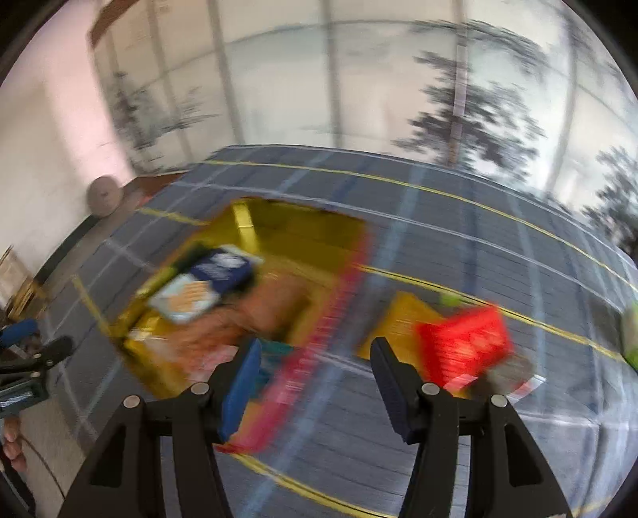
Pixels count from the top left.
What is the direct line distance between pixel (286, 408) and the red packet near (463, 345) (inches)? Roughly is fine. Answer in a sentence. It's about 6 inches.
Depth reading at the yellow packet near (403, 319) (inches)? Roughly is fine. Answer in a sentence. I'd estimate 8 inches.
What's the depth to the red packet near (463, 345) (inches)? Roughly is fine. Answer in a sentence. The depth is 6 inches.
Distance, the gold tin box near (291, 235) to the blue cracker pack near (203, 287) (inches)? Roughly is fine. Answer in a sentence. It's about 5 inches.
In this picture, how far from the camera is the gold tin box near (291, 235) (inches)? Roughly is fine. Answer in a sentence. I'd estimate 12 inches.
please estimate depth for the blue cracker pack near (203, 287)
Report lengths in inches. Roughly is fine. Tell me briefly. Estimated at 9 inches.
